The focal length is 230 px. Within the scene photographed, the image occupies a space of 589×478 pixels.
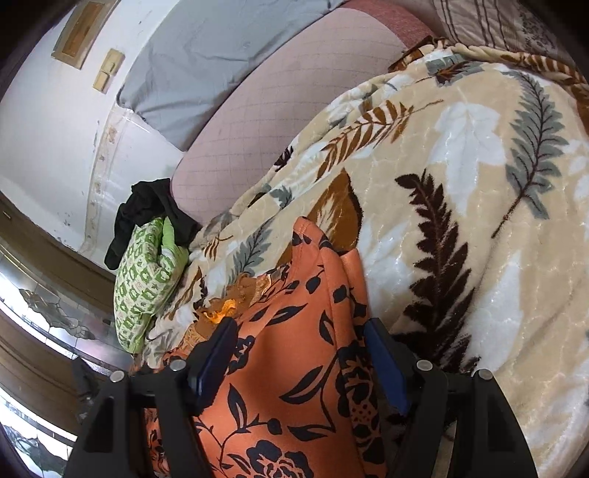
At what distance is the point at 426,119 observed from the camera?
0.592 feet

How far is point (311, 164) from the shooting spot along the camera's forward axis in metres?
0.321

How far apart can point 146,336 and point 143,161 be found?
0.641 m

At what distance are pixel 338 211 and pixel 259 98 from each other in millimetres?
305

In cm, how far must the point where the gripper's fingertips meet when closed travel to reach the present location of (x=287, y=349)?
2.1

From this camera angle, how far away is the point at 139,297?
1.667 ft

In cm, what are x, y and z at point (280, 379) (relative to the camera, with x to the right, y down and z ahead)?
(-1.0, 7.1, 12.1)

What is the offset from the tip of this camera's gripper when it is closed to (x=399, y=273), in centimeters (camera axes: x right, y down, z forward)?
(7.4, -2.6, 2.8)

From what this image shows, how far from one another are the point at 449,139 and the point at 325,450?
0.844 feet

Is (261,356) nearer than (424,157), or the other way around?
(261,356)

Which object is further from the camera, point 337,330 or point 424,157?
point 424,157

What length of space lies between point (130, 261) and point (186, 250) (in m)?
0.174

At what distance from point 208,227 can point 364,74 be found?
0.467 metres

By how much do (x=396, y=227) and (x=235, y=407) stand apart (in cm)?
18.0

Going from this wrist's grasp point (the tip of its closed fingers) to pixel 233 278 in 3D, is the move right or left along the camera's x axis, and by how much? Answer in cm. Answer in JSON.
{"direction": "left", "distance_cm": 10.4}

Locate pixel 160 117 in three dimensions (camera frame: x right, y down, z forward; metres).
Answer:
(-0.375, -0.386, 0.441)

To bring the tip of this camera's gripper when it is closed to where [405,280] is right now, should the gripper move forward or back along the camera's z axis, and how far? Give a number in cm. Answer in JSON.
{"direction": "forward", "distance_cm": 2.2}

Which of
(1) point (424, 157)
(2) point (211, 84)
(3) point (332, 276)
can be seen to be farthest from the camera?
(2) point (211, 84)

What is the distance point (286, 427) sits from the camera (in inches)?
3.99

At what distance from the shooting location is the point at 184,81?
37.7 cm

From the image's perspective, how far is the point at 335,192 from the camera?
24.9 centimetres

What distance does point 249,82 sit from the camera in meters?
0.363

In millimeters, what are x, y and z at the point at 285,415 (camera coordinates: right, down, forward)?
(-7, 88, 106)

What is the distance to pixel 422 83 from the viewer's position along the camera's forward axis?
0.213m

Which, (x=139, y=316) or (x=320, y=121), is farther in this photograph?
(x=139, y=316)

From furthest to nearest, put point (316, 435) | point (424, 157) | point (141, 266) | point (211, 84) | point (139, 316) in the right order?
point (139, 316)
point (141, 266)
point (211, 84)
point (424, 157)
point (316, 435)

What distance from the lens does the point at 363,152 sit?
0.241 meters
